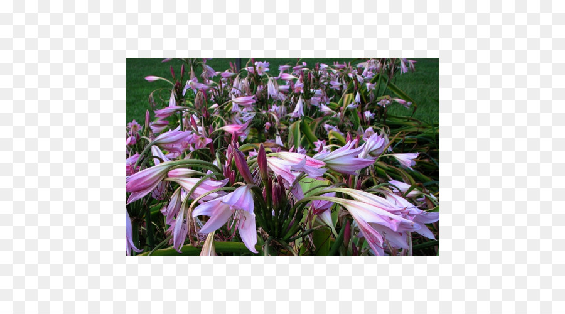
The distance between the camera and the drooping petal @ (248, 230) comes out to ninety-seven centimetres.
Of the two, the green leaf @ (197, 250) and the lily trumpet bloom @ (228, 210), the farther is the green leaf.
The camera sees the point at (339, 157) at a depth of one hundred seven centimetres.
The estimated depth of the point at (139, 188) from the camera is one hundred two centimetres.
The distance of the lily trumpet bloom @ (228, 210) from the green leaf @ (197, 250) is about twenty-two centimetres.
